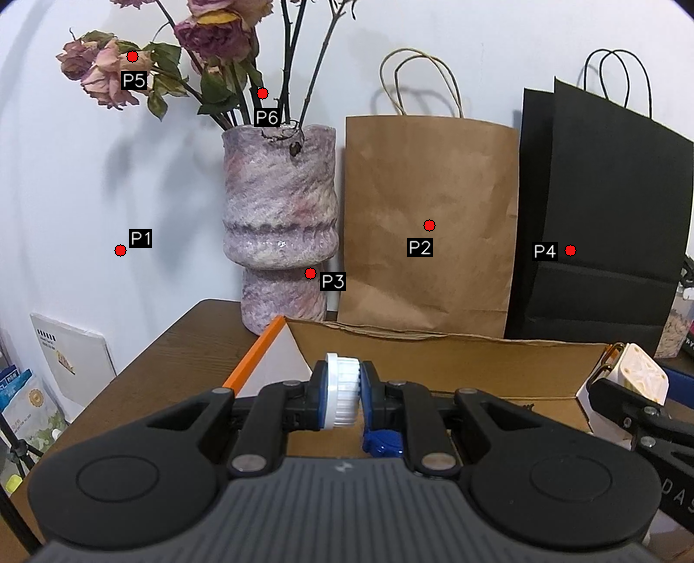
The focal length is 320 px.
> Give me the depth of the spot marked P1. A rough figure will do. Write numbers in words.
fifty-one centimetres
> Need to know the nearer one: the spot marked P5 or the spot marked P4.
the spot marked P5
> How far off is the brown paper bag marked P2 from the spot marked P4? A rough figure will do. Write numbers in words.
sixteen centimetres
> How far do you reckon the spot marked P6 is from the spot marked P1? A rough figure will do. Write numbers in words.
thirty-nine centimetres
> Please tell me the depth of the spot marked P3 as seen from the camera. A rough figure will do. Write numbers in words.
thirty-six centimetres
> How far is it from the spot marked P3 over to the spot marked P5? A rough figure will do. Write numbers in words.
thirty centimetres
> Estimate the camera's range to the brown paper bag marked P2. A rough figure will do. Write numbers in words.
thirty-four centimetres
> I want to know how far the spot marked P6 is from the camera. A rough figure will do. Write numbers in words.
thirty-seven centimetres
